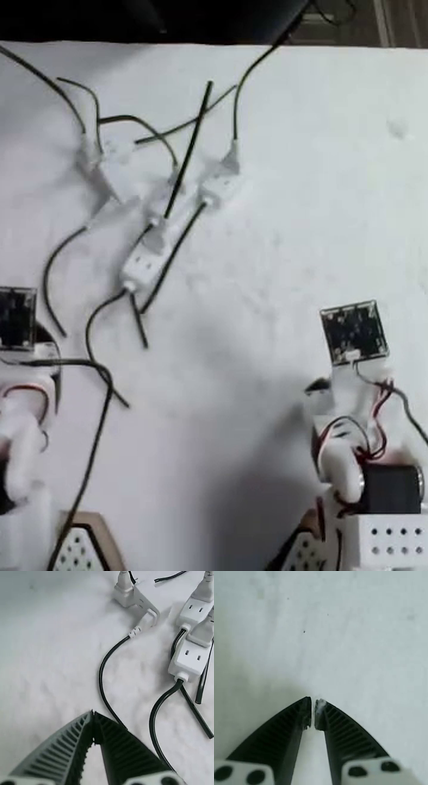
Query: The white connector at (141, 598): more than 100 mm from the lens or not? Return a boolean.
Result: true
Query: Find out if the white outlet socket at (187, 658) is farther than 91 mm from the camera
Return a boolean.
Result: true
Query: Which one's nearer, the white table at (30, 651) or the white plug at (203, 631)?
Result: the white plug
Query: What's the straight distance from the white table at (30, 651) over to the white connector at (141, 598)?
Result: 149 mm
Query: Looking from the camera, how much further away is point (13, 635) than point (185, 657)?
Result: 80 mm
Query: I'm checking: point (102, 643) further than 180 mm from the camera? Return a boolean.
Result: true
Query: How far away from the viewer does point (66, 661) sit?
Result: 237 mm
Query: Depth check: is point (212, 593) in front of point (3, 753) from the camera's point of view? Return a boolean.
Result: false
